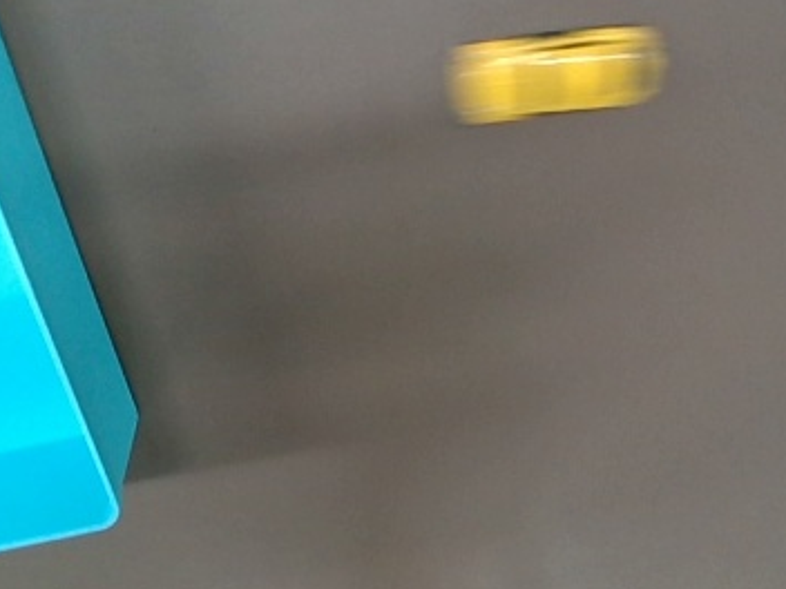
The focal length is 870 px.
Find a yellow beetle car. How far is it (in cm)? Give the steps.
Position in the image: (610, 68)
Opposite edges: (448, 86), (666, 60)
Span in pixels = √((666 − 448)² + (86 − 60)²) = 220 px
Actual span ≈ 13.2 cm
Distance from the camera = focal length × actual span ÷ span in pixels = 870 × 13.2 ÷ 220 = 52.2 cm
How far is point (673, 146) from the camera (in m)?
0.539
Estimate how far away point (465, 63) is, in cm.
50.9
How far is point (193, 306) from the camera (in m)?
0.556
